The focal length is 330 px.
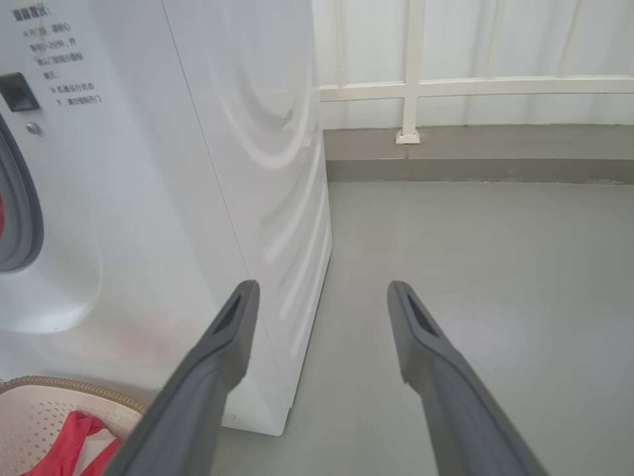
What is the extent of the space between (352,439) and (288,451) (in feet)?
0.316

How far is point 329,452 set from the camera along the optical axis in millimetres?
447

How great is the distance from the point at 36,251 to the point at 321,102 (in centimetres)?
110.0

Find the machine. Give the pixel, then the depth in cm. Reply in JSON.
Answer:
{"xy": [207, 166], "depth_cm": 24.9}

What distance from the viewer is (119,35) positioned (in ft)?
0.546

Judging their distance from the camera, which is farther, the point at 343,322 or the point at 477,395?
the point at 343,322

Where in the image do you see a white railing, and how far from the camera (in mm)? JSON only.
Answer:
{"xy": [485, 85], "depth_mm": 1022}

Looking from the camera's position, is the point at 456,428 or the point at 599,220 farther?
the point at 599,220

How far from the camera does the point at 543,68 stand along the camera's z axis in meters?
1.011

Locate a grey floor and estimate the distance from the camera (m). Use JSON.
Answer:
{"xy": [517, 277], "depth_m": 0.692}

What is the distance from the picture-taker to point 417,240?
0.826 metres

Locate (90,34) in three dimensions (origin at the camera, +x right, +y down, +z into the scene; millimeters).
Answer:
(-111, -100, 161)

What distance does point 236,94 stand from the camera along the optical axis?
290mm

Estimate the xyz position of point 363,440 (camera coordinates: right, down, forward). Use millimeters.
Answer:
(69, 301, 455)

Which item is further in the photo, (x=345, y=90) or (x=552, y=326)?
(x=345, y=90)

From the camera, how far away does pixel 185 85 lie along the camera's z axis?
0.221 m

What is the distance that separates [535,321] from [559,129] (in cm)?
83.7

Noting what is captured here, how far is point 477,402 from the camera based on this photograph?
6.4cm

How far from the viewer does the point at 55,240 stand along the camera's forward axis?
296 mm

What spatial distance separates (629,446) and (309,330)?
502 mm
